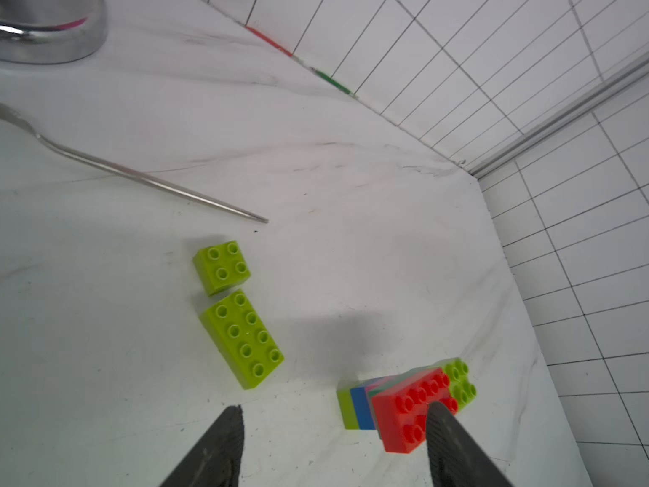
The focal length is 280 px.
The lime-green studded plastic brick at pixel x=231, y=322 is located 0.140 metres from the end effector's fingertips.
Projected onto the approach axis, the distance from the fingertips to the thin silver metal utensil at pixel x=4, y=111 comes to 0.145 metres.
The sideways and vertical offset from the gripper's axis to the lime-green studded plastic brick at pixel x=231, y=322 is 0.073 metres left and 0.052 metres down.
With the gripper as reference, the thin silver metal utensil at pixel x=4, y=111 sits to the left.
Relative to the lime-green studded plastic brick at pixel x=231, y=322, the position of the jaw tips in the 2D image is lower.
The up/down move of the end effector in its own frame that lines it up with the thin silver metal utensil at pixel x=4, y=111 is 0.082 metres up.
